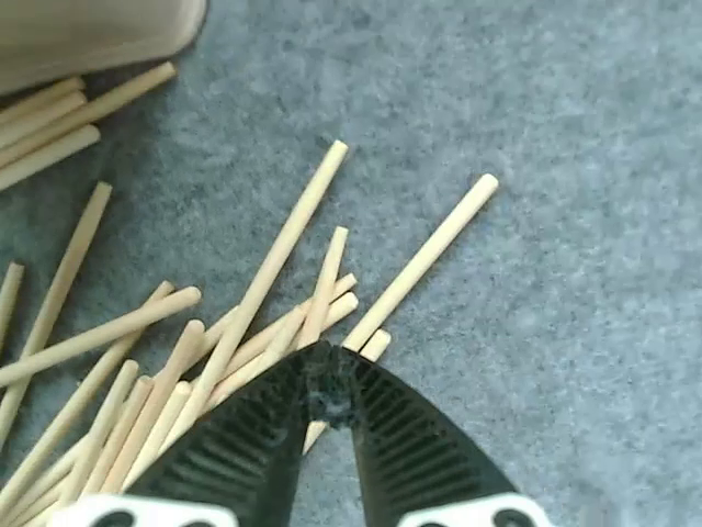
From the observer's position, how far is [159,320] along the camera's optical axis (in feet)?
0.55

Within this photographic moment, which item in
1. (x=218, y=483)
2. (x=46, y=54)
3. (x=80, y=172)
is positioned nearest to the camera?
(x=218, y=483)

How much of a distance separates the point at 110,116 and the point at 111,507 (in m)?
0.13

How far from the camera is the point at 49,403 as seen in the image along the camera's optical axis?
178mm

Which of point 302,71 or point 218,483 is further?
point 302,71

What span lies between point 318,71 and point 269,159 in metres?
0.03

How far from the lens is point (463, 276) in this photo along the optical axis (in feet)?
0.51

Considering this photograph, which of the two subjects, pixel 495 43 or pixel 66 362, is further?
pixel 66 362

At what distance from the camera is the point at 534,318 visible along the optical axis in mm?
154

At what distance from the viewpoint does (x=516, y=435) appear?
161mm

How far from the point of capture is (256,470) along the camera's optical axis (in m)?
0.09

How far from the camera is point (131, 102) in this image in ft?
0.52

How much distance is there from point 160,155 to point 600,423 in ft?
0.54

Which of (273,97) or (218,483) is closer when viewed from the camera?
(218,483)

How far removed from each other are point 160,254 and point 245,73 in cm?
6.4

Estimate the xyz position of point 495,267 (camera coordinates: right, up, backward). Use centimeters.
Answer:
(4.1, -0.1, -15.3)

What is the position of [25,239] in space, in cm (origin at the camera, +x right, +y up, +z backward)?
(-11.5, 0.8, -16.9)

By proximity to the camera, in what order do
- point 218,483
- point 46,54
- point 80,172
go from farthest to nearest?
point 80,172 → point 46,54 → point 218,483

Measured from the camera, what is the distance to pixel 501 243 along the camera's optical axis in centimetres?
15.1

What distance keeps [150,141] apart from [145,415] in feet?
0.29

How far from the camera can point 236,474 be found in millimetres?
84

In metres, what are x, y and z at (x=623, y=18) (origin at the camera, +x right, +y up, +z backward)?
(0.073, 0.068, -0.138)

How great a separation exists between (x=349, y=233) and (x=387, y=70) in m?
0.05
